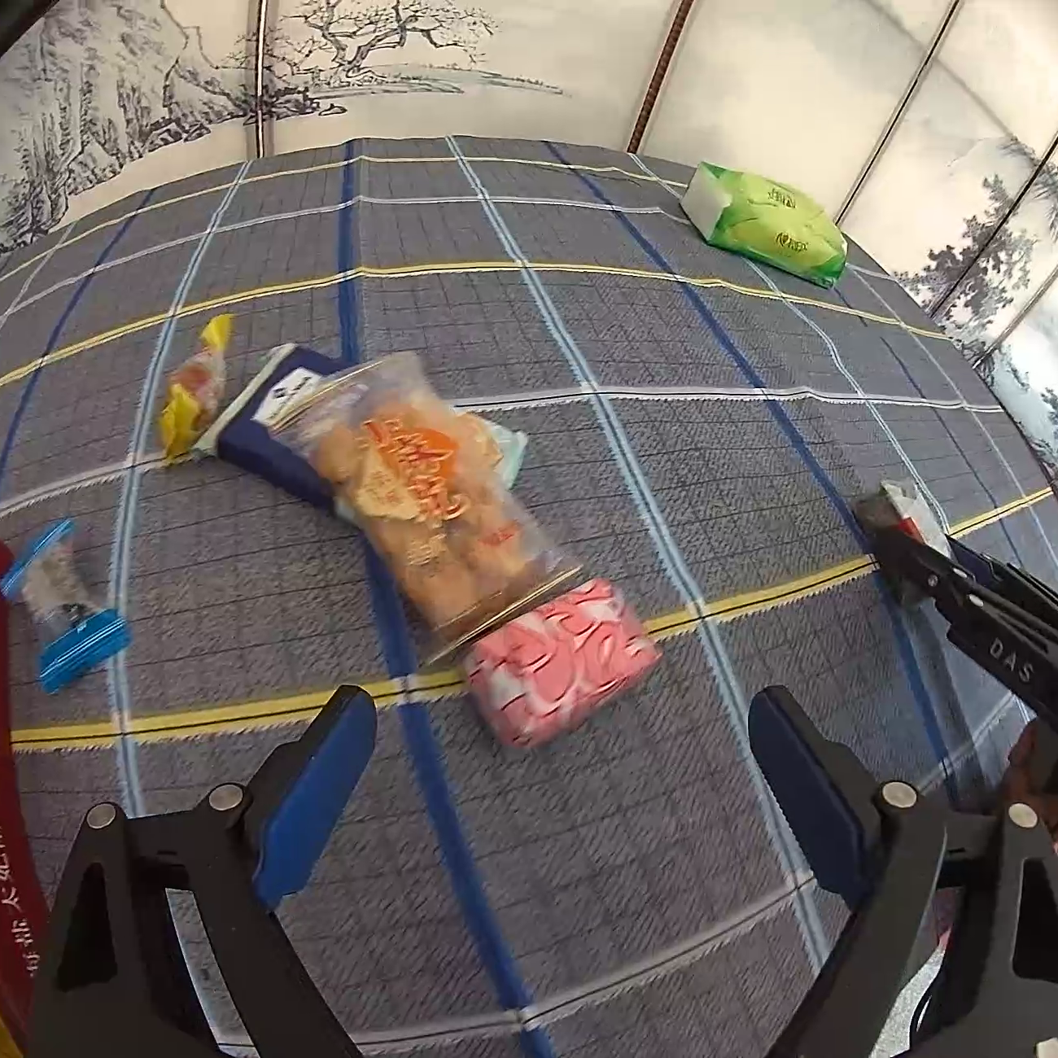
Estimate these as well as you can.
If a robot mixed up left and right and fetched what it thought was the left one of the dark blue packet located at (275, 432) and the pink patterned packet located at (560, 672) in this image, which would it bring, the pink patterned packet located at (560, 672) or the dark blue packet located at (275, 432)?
the pink patterned packet
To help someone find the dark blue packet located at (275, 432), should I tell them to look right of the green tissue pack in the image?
no
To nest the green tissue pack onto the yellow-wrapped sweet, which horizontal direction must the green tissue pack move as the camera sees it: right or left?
left
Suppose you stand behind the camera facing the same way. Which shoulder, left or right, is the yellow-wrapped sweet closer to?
left
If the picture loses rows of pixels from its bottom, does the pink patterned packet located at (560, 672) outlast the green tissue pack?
no
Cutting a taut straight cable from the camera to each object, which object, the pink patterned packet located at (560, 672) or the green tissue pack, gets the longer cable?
the green tissue pack
